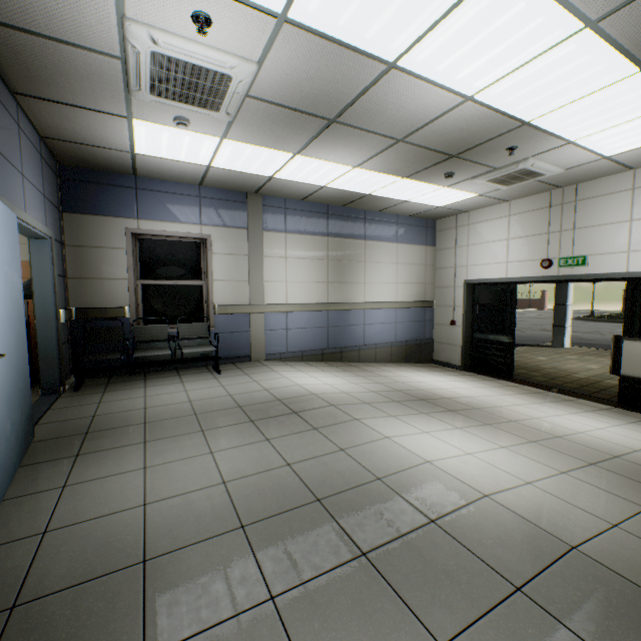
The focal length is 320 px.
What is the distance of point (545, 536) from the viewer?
178 cm

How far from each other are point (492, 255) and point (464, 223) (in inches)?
45.1

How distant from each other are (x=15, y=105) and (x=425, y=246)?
7876mm

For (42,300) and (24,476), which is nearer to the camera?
(24,476)

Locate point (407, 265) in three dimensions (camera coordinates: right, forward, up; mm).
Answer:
(2230, 8250, 1405)

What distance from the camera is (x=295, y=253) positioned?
6.76m

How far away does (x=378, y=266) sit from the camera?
307 inches

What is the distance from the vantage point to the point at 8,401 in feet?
7.54

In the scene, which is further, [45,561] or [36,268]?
[36,268]

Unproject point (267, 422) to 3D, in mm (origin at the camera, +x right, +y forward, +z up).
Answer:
(-555, 3385, -1074)

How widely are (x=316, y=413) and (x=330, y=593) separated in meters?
2.19

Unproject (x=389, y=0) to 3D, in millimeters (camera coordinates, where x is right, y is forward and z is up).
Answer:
(457, 2133, 2129)

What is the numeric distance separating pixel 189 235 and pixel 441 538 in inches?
223

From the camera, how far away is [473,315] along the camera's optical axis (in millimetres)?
8000

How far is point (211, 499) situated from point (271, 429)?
3.68ft

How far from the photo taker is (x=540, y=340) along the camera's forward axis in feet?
43.3

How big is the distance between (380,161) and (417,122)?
1.11m

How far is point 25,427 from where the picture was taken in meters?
2.70

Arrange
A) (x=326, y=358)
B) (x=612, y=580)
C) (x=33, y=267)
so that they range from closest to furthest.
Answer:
(x=612, y=580) < (x=33, y=267) < (x=326, y=358)

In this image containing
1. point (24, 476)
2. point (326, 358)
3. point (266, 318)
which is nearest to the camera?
point (24, 476)

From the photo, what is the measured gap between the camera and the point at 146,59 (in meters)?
2.58

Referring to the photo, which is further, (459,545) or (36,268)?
(36,268)

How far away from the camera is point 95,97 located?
317cm
